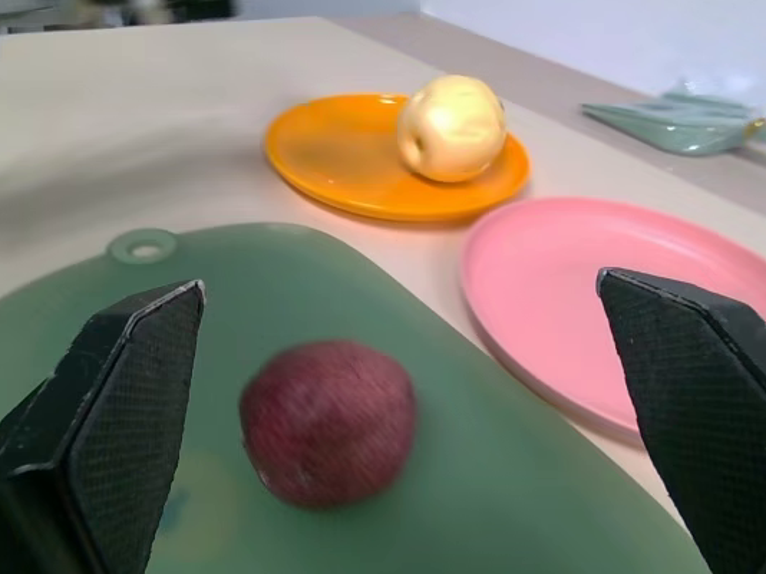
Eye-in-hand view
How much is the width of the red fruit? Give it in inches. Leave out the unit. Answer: 2.3
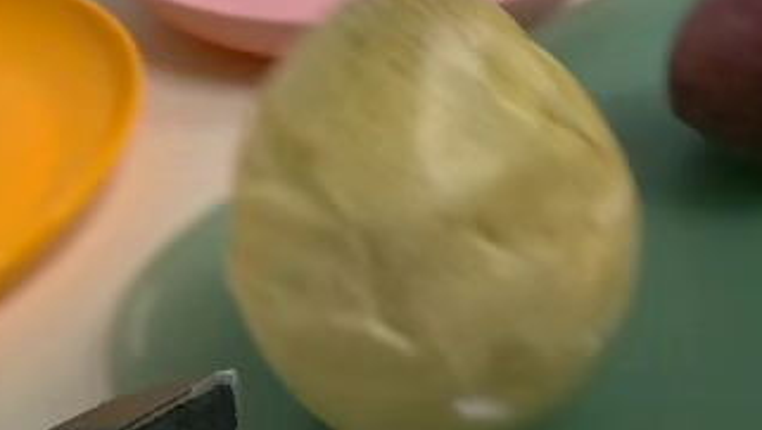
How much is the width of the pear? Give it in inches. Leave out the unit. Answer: 2.9
